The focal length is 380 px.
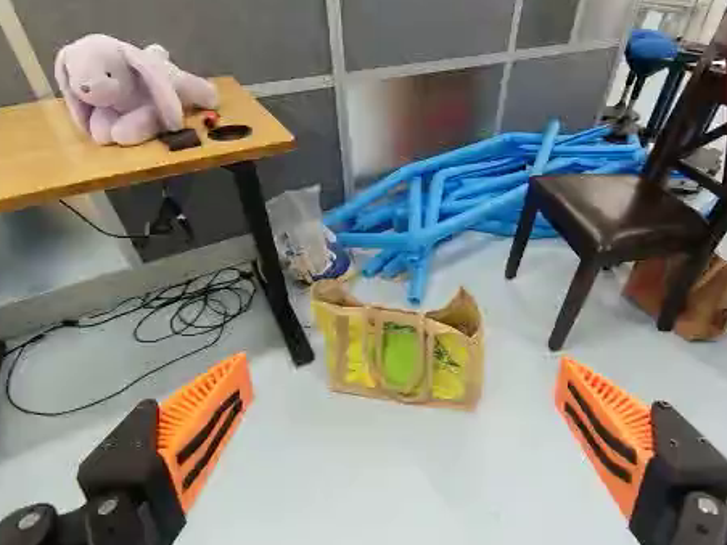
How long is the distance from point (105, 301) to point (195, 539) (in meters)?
0.976

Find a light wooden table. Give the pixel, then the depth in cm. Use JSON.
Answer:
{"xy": [20, 166], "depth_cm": 76.4}

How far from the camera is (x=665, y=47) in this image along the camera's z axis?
2160 millimetres

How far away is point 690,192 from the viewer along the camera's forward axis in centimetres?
191.3

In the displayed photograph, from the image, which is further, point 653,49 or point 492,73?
point 653,49

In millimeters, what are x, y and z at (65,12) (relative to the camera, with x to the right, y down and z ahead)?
(-781, -686, 1093)

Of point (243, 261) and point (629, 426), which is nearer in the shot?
point (629, 426)

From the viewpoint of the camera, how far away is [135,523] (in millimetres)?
105

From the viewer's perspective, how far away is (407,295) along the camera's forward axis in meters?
1.487

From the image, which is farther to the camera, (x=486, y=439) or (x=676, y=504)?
(x=486, y=439)

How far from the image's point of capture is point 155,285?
1566mm

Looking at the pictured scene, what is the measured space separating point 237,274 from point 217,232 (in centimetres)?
18.5

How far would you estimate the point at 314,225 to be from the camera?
1.422 m

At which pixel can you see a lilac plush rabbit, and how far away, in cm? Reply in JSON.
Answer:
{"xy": [127, 92], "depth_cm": 78.8}

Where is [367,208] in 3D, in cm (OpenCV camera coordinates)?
(2.4, -28.8, 175.4)

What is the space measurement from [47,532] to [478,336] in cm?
93.0

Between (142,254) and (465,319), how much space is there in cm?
119.6

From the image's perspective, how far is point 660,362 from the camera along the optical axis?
1.159 m

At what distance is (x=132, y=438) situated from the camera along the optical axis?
5.07 inches
